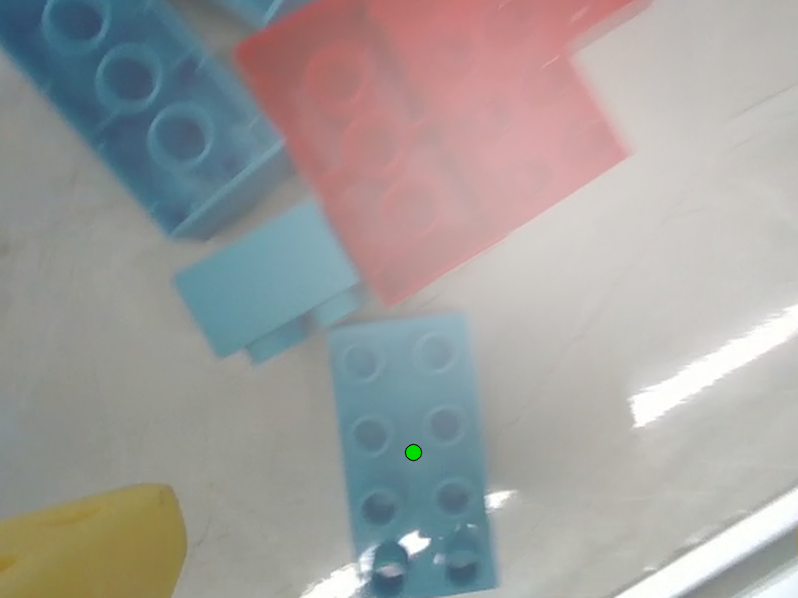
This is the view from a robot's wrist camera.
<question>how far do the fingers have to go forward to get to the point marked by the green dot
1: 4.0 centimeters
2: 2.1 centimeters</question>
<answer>1</answer>
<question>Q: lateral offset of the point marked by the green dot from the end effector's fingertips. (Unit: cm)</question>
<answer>1.7 centimeters to the left</answer>
